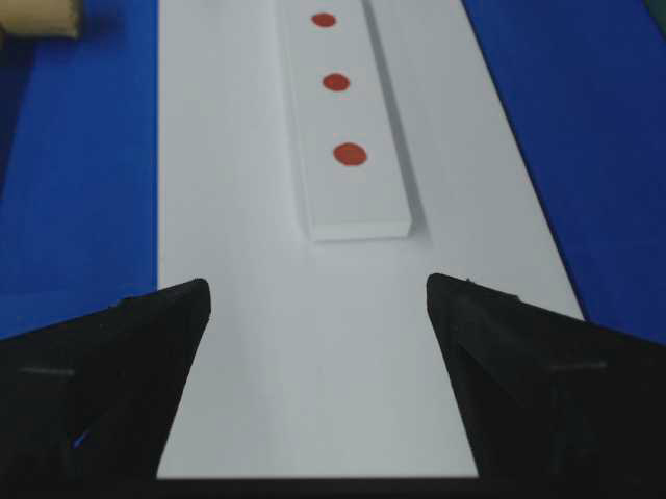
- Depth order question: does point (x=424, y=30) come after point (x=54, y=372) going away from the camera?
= yes
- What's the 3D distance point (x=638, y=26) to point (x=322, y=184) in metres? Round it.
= 0.31
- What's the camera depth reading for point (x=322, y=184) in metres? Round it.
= 0.39
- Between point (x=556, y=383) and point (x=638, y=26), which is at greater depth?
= point (x=638, y=26)
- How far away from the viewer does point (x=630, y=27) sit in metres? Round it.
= 0.52
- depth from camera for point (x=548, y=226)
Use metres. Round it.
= 0.42
